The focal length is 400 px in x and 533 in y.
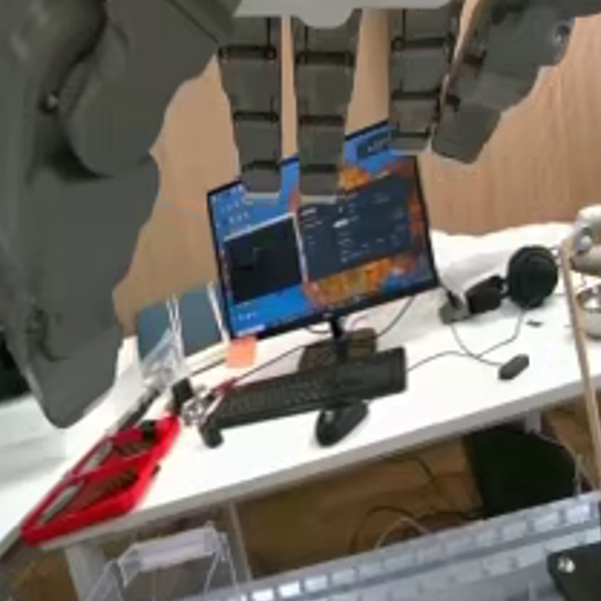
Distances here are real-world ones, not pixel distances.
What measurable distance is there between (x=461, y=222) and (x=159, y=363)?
6.503 feet

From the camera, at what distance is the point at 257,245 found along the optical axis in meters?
1.029

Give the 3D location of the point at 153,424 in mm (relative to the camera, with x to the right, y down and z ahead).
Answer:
(-336, 213, 905)

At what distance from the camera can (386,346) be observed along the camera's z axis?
95.4 centimetres

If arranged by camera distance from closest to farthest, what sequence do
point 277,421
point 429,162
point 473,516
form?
point 277,421 → point 473,516 → point 429,162

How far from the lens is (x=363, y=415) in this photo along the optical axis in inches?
27.19

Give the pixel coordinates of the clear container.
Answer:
(182, 550)

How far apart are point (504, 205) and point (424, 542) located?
2423 millimetres

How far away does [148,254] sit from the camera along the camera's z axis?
9.020 ft

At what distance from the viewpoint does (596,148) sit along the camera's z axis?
7.752ft

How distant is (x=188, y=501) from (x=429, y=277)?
630mm

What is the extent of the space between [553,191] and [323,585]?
2.653 metres

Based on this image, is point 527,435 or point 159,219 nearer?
point 527,435

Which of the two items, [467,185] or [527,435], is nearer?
[527,435]

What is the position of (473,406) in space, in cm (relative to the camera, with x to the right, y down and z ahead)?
(27.4, 12.7, 62.4)

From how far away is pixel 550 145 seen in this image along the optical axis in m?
2.353

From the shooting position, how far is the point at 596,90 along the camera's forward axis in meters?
2.321

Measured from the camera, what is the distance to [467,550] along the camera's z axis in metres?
0.320
